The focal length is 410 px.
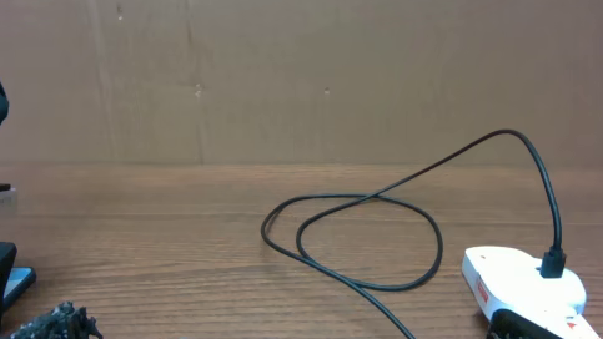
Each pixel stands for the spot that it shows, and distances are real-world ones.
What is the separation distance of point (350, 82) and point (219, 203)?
0.255 metres

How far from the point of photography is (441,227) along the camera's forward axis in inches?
18.48

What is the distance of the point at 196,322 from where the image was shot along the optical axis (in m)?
0.336

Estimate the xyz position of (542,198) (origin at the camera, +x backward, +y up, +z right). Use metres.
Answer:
(-0.530, -0.038, 0.313)

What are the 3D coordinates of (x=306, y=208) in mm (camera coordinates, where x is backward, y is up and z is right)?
(-510, -50, 6)

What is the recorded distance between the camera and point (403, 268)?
40.0 centimetres

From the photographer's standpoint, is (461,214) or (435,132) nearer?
(461,214)

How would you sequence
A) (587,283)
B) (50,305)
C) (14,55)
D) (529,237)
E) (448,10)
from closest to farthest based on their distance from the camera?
(50,305) → (587,283) → (529,237) → (448,10) → (14,55)

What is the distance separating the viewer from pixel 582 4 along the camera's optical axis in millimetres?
540

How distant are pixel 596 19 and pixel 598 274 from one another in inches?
13.96

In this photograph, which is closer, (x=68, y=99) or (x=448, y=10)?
(x=448, y=10)

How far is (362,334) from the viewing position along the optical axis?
1.061 ft

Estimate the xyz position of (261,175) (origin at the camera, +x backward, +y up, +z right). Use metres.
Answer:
(-0.602, -0.009, -0.060)

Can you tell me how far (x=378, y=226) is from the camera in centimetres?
47.2

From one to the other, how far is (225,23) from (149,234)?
1.007 feet

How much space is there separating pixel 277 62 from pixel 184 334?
1.288ft

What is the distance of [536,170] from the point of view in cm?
61.1

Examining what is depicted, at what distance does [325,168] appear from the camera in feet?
2.029

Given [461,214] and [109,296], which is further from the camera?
[461,214]

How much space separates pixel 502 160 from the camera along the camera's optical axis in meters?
0.629

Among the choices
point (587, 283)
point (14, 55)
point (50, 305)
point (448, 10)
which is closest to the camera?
point (50, 305)

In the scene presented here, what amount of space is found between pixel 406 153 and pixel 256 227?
0.282m

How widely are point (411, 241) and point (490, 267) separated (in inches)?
3.91
